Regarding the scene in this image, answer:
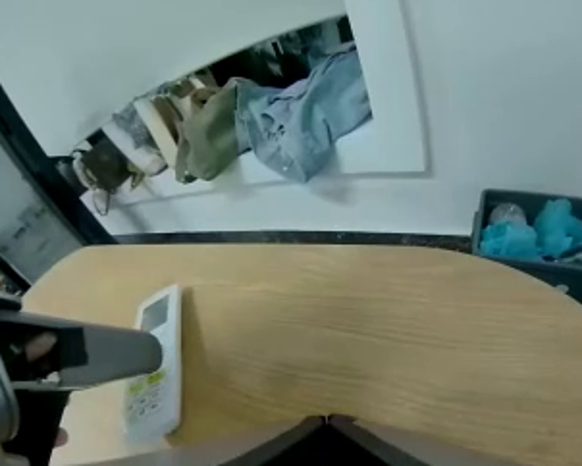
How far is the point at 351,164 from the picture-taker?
0.669m

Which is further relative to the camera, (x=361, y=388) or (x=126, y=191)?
(x=126, y=191)

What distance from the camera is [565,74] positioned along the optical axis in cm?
33.8

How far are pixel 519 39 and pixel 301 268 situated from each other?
0.508 metres

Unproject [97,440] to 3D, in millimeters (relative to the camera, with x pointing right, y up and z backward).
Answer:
(-175, -171, -197)

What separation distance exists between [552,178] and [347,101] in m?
0.472

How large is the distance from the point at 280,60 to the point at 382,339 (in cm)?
122.7

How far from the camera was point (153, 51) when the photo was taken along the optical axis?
0.902 meters

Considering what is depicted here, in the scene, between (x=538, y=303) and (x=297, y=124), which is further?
(x=297, y=124)

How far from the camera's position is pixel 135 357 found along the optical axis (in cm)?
15.1

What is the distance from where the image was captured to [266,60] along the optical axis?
1134 millimetres

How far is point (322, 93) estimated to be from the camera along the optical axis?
0.669 m

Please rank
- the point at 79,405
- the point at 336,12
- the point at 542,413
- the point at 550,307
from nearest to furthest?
the point at 542,413 → the point at 550,307 → the point at 79,405 → the point at 336,12

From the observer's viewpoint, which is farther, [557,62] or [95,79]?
[95,79]

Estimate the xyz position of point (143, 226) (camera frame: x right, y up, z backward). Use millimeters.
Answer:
(-706, 42, -1363)

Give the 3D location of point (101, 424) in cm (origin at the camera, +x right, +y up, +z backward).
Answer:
(-17.5, -16.3, -20.9)

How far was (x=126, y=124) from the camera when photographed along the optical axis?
916 millimetres

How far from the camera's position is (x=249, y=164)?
2.609 ft

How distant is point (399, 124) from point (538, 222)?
323 mm

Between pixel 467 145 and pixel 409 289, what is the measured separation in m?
0.465

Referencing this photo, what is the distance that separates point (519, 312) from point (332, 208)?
65.6 cm

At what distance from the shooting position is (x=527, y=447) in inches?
3.69

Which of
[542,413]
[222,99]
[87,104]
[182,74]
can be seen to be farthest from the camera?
[87,104]
